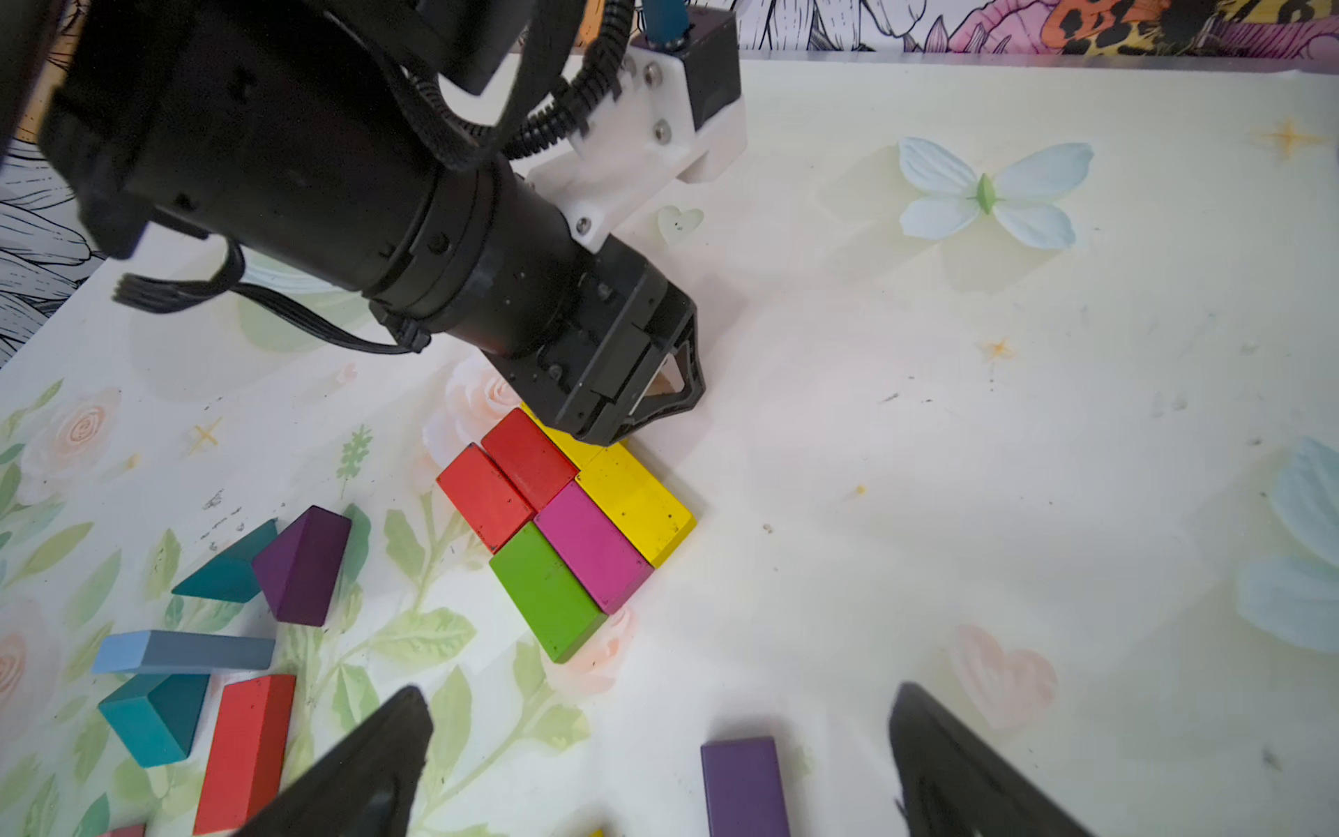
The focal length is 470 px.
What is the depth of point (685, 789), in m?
0.196
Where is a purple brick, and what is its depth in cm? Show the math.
Location: (742, 781)
Edge pixels: (705, 793), (782, 785)
Size in pixels = sqrt((782 - 705)**2 + (793 - 785)**2) = 77 px
Actual size ~ 3.0 cm
Distance = focal length * actual size / size in pixels = 470 * 3.0 / 77 = 18.3 cm
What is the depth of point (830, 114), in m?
0.338
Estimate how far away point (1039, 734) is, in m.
0.179
